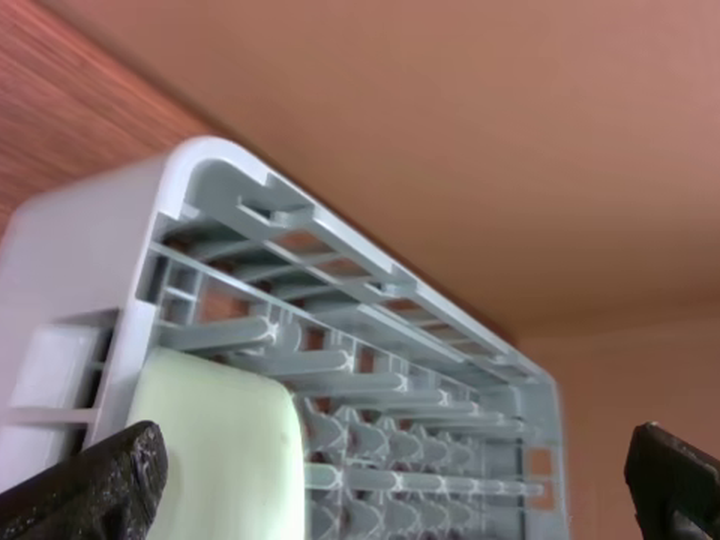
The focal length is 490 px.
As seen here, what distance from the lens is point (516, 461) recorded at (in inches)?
20.46

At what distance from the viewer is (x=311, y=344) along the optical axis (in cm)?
33.5

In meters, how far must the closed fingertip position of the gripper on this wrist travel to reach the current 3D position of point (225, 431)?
0.068

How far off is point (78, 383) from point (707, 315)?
0.697 metres

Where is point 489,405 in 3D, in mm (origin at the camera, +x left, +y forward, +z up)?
(-148, 542, -154)

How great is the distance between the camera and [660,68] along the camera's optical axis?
0.796 feet

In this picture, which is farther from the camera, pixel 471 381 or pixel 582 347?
pixel 582 347

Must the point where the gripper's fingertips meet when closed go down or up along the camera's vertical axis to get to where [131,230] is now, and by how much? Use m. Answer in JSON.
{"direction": "up", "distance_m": 0.047}

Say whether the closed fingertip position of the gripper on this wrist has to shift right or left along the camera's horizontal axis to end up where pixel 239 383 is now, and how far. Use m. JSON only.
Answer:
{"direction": "left", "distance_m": 0.044}

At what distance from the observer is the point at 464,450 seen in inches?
19.24

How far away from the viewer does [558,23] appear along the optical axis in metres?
0.225

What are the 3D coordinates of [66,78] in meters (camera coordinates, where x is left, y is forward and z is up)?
(0.141, 0.243, 0.092)

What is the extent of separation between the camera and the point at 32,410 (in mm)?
150

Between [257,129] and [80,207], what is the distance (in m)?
0.155

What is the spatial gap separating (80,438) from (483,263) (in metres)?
0.409

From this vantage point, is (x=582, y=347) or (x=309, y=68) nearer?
(x=309, y=68)

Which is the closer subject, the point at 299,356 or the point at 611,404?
the point at 299,356

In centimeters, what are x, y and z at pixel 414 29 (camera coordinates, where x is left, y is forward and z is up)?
(-2.7, 23.6, 11.8)

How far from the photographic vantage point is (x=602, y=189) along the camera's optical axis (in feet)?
1.160

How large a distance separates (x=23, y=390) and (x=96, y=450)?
9.7 cm

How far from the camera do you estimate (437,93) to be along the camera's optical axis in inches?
10.81

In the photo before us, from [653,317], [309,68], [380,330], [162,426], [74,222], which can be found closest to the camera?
[162,426]

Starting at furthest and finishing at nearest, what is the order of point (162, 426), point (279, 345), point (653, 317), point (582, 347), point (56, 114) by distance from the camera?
1. point (582, 347)
2. point (653, 317)
3. point (279, 345)
4. point (56, 114)
5. point (162, 426)

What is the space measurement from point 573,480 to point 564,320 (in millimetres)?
218

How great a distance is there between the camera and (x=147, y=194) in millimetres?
161

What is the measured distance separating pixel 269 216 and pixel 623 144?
9.17 inches

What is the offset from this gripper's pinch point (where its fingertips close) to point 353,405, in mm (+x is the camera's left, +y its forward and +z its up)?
(11, 269, -67)
